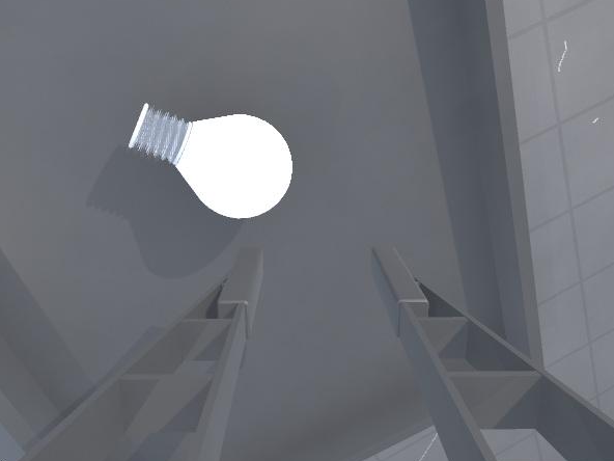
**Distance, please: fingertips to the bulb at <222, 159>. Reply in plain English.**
That's about 5 cm.

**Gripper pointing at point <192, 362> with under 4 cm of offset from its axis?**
no

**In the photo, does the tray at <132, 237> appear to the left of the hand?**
yes

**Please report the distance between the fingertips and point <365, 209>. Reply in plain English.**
6 cm.

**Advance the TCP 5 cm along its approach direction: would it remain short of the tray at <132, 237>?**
no

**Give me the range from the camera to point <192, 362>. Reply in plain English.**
It's about 22 cm away.

